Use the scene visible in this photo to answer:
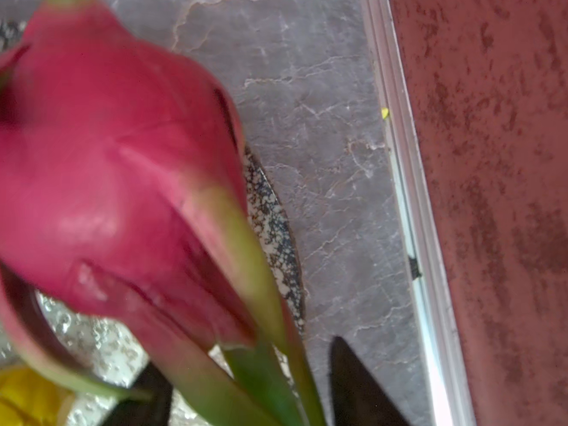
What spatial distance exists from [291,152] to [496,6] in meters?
0.179

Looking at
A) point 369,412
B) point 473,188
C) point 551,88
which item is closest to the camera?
point 369,412

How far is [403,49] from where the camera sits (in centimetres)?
29.5

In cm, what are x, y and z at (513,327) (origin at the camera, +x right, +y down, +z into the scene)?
(16.0, 7.4, 23.2)

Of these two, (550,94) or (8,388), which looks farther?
(550,94)

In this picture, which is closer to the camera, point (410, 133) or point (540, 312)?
point (540, 312)

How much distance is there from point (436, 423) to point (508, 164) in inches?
6.61

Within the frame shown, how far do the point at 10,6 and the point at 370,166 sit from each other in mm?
239

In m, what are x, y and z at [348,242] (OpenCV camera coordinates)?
(0.040, 0.017, 0.195)

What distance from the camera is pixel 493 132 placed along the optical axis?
22.9 cm

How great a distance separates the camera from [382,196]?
0.683 ft

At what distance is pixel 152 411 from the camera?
0.074m

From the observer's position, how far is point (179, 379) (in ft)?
0.224

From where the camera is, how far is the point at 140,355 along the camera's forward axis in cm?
13.9

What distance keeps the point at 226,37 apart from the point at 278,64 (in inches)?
1.53

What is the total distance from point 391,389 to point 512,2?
9.82 inches

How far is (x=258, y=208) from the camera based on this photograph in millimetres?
158

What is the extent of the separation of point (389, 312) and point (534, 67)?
0.173m

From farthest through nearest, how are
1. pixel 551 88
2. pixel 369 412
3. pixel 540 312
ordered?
pixel 540 312
pixel 551 88
pixel 369 412

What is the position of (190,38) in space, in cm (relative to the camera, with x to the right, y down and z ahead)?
(-6.1, -10.6, 17.5)

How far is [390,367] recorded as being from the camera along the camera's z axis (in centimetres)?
19.3

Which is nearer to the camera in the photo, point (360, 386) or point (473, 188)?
point (360, 386)

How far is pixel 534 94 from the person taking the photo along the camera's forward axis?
0.668 feet
